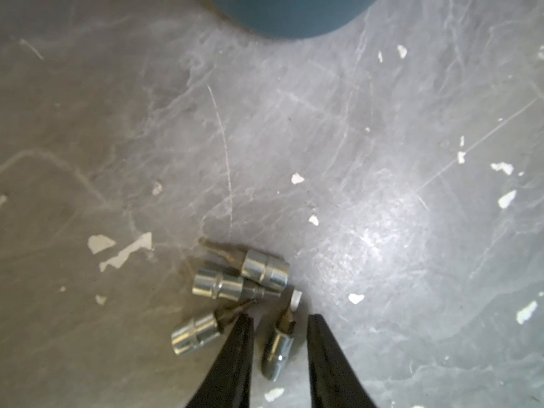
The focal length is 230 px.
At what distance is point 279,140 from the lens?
91 millimetres

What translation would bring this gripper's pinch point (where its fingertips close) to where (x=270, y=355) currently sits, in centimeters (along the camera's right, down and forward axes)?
(-0.3, 1.1, 0.0)

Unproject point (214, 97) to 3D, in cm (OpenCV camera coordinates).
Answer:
(-2.2, -3.9, 8.8)

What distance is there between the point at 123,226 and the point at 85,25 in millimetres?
70

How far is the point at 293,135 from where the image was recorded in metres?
0.09

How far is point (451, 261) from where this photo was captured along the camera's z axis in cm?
10.2

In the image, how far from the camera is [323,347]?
0.07 metres

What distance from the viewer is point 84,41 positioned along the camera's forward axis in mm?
83

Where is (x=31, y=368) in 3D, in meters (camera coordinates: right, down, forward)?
(-0.097, 0.062, 0.096)

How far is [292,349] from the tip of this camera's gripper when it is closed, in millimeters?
15

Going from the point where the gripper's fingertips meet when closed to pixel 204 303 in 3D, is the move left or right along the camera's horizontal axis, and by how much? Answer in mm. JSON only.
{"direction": "left", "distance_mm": 30}

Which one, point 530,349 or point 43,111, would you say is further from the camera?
point 530,349

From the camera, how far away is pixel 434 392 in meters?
0.11

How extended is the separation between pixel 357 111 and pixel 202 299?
0.10 meters

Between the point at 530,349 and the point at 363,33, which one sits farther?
the point at 530,349

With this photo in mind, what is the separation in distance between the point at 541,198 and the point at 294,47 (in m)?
0.13

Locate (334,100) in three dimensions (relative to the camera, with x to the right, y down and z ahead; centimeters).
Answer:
(2.5, -3.9, 9.1)

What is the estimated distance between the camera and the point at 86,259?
9.2 centimetres

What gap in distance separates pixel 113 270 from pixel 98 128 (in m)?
0.05

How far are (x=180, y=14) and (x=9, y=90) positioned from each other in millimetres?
67

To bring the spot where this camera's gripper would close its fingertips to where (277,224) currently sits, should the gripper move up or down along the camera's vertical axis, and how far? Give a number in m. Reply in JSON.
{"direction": "up", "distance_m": 0.040}

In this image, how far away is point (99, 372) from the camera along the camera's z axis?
3.84 inches

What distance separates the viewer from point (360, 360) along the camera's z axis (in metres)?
0.10

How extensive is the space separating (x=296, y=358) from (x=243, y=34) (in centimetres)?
12.8

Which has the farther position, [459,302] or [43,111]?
[459,302]
